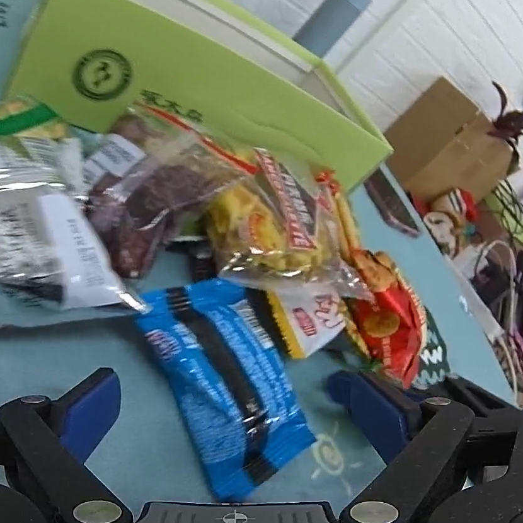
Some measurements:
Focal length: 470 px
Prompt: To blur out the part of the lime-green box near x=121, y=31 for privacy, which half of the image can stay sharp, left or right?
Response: right

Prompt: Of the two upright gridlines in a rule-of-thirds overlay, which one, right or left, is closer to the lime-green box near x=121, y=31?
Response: left

